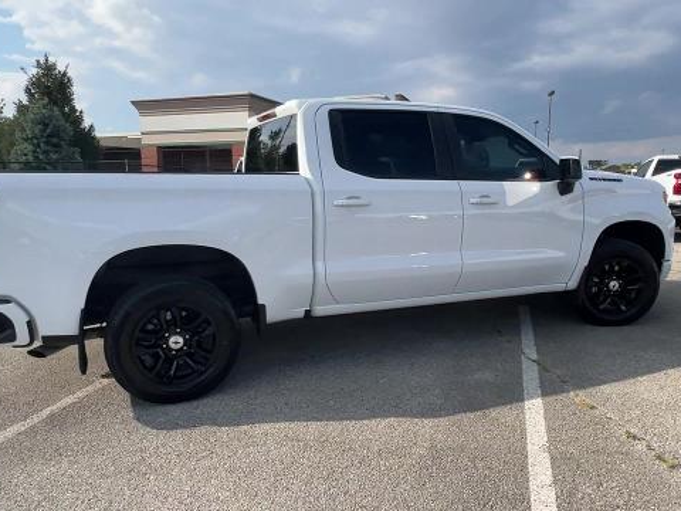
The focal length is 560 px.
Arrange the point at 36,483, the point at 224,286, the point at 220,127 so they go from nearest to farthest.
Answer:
the point at 36,483
the point at 224,286
the point at 220,127

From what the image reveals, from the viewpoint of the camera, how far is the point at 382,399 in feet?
12.2

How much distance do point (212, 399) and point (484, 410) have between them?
1.79 metres

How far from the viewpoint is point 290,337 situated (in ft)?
17.1

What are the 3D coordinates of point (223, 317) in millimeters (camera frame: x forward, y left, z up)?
(3725, 776, -409)

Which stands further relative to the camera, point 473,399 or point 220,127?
point 220,127

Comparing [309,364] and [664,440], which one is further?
[309,364]

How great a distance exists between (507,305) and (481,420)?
3002 mm

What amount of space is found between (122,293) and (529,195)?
325cm

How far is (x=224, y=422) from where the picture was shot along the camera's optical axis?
3.45 m

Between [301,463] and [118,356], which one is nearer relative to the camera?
[301,463]

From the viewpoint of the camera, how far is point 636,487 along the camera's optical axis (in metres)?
2.68

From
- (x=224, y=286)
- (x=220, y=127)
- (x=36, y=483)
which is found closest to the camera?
(x=36, y=483)

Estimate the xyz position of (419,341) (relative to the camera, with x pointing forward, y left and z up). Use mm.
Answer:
(4950, -694, -757)

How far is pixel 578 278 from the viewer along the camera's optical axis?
5032 millimetres

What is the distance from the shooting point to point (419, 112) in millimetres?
4454

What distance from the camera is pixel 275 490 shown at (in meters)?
2.71

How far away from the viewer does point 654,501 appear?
2.57 m

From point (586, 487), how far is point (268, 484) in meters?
1.53

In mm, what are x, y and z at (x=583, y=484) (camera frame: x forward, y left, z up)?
(2713, -1178, -1109)

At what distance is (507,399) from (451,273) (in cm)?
110

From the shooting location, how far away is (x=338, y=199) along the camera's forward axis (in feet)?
13.0

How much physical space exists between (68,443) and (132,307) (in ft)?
2.76
